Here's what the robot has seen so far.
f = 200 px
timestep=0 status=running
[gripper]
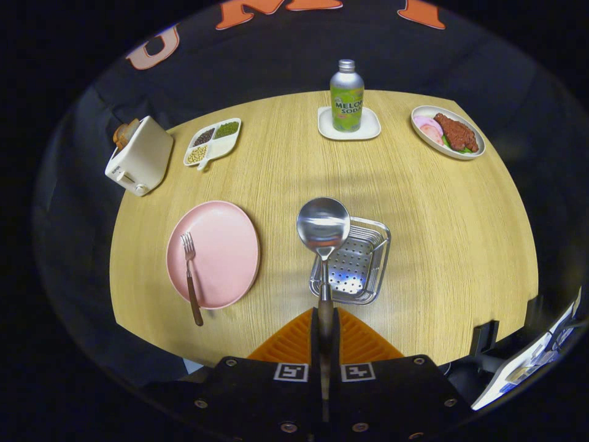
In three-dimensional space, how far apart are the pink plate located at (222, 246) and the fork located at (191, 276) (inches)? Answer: 3.6 inches.
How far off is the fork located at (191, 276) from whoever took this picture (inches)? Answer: 12.6 inches.
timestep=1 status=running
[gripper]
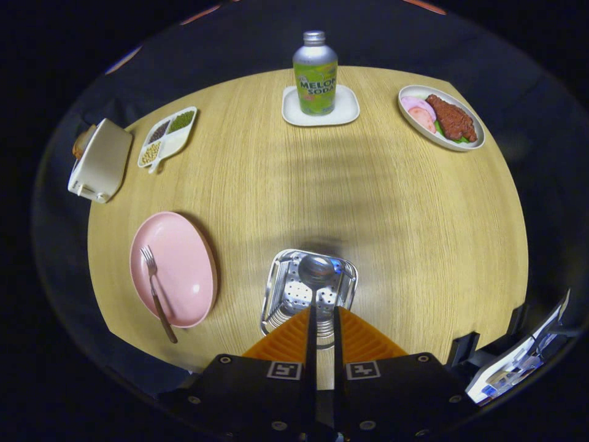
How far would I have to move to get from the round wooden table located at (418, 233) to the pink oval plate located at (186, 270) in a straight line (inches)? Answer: 14.2 inches.
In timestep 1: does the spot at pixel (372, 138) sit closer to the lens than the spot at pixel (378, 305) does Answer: No.
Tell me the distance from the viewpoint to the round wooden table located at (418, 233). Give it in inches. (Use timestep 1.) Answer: 9.7 inches.
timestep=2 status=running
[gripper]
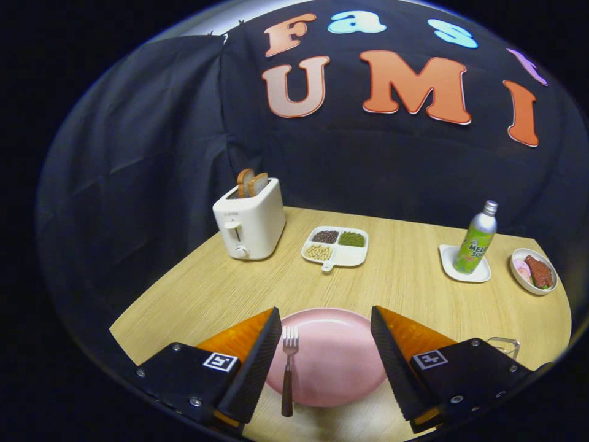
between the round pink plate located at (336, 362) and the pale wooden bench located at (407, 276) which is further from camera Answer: The pale wooden bench.
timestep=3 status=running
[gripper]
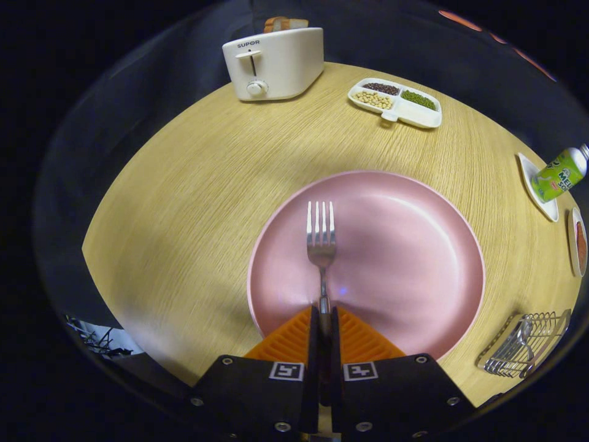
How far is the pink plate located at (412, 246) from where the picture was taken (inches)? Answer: 6.1 inches.
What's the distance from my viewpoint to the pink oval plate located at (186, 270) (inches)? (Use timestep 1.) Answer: 11.0 inches.
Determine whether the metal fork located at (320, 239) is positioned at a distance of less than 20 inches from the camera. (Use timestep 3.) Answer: Yes.
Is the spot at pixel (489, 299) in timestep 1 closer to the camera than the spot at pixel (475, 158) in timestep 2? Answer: Yes.
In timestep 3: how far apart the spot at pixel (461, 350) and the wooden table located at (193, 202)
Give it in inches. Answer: 13.9 inches.
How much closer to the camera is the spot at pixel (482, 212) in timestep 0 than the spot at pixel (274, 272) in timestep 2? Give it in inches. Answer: 7.4 inches.
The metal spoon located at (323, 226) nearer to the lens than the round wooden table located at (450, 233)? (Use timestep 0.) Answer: Yes.
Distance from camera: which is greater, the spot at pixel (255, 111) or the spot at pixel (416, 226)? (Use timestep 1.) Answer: The spot at pixel (255, 111).
